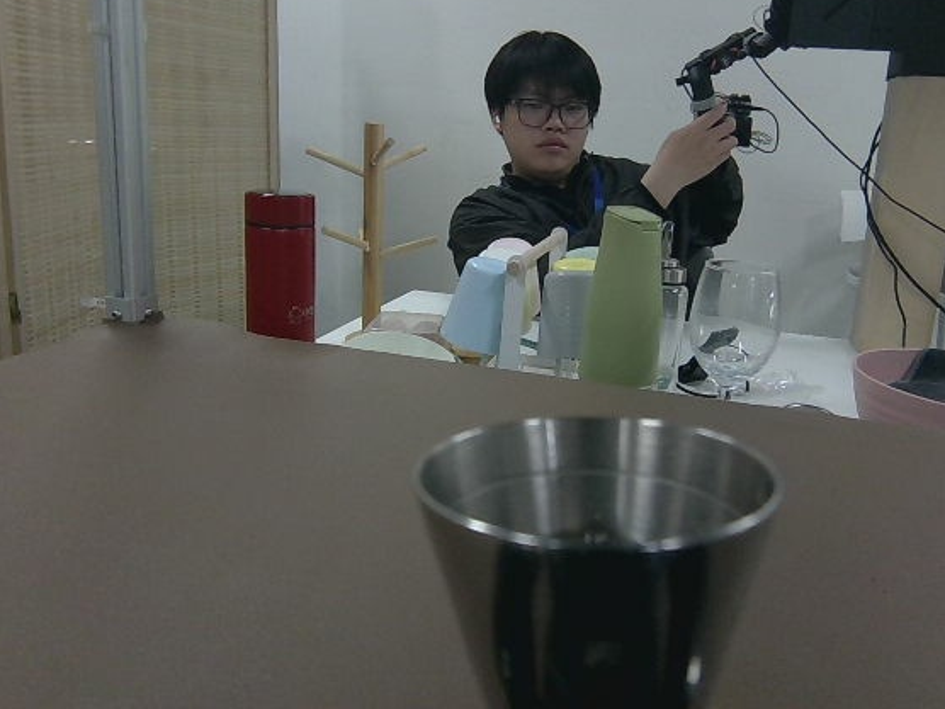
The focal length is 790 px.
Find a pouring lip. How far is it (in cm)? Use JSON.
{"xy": [690, 539], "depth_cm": 17.9}
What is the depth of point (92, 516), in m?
0.39
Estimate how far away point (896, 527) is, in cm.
42.9
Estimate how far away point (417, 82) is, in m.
2.53
